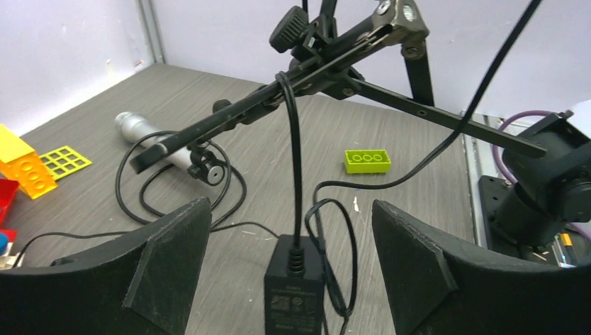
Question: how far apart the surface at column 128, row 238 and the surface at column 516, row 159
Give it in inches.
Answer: 14.4 inches

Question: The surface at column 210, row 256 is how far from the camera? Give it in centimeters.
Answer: 34.6 centimeters

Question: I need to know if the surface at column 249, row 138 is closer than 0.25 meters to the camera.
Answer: No

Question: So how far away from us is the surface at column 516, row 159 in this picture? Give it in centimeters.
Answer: 32.0 centimeters

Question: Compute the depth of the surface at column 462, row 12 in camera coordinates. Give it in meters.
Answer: 0.514 meters

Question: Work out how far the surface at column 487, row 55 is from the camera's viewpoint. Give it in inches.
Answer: 21.2 inches

